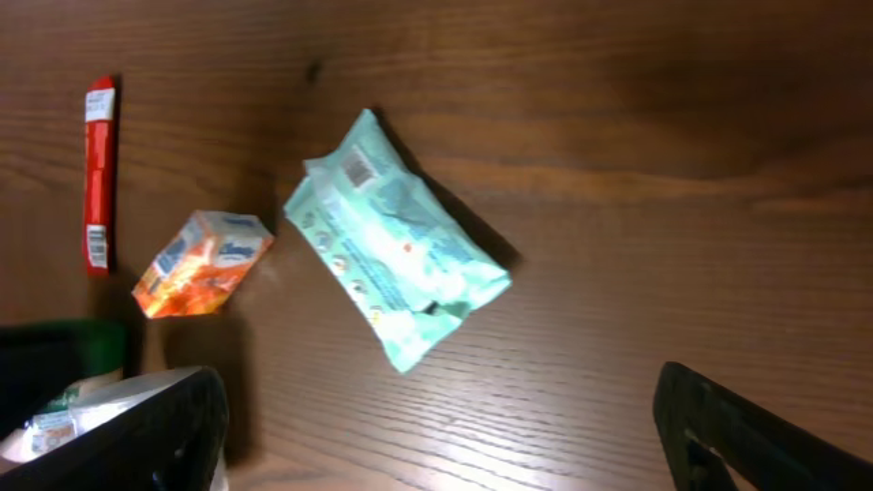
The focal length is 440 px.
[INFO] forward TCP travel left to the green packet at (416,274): 138 mm
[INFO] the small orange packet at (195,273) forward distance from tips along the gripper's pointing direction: 156 mm
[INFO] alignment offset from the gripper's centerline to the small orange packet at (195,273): left: 141 mm, down: 53 mm
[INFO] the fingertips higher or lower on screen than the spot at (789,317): lower
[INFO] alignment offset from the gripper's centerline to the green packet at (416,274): left: 9 mm, down: 43 mm
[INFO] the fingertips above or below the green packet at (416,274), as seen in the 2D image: below
